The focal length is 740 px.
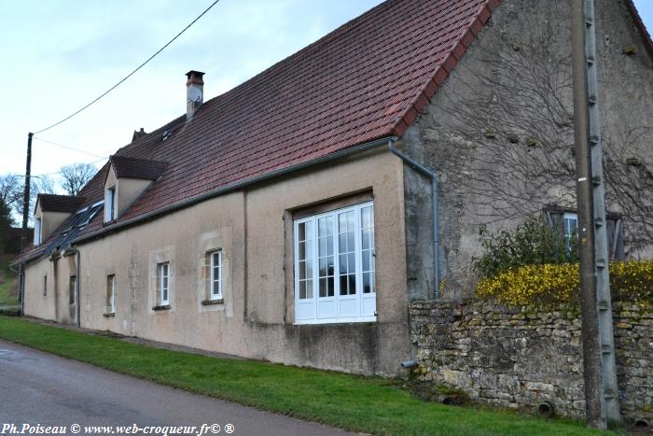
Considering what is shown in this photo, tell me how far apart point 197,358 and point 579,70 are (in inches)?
368

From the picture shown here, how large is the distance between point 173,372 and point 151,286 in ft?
25.3

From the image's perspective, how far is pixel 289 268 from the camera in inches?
576

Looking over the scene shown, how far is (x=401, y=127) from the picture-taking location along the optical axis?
12.3 metres

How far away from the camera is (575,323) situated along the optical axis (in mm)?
9477

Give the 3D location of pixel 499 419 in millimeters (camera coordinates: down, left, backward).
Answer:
(2451, -2105, -9062)

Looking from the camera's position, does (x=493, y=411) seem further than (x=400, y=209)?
No

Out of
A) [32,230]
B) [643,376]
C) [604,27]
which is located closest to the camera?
[643,376]

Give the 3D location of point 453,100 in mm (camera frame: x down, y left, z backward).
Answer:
(-2109, -2285, -13367)

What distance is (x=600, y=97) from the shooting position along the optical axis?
15648mm

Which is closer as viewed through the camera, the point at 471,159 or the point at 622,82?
the point at 471,159

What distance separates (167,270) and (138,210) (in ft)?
7.33

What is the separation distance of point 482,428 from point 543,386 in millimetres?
1681

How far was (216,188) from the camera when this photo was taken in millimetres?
17031

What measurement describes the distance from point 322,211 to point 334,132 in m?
1.54

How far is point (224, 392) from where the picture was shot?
10.7 meters

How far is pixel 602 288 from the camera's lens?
883cm

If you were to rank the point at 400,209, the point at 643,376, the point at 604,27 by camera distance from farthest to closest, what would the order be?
1. the point at 604,27
2. the point at 400,209
3. the point at 643,376

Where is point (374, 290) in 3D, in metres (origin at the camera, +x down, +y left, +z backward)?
(1.25, -0.83, -12.84)

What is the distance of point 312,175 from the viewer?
1422 centimetres

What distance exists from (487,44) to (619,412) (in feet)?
24.6

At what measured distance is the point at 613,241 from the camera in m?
14.9

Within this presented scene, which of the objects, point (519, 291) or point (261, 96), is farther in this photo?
point (261, 96)
